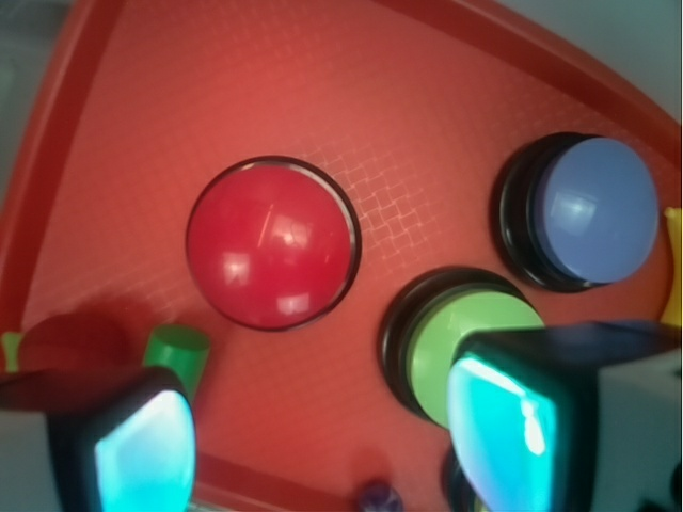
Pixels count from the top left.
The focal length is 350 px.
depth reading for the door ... not visible
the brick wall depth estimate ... not in this picture
depth to pixel [485, 312] ... 15.7 cm
